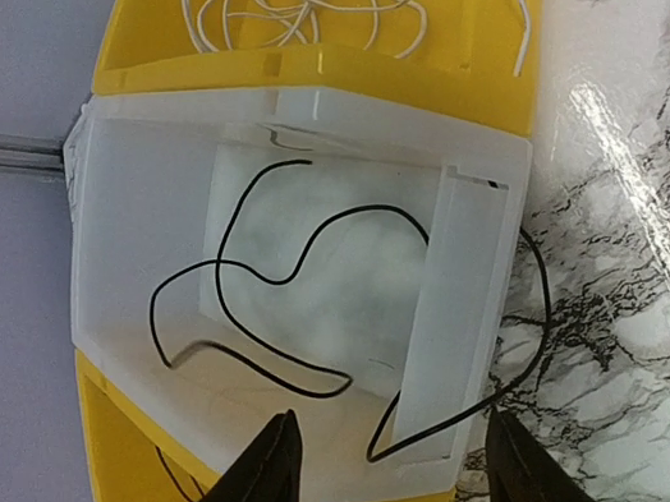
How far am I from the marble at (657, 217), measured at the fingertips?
~11.0 centimeters
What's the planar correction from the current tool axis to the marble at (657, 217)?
right by 9.1 centimeters / up by 3.1 centimeters
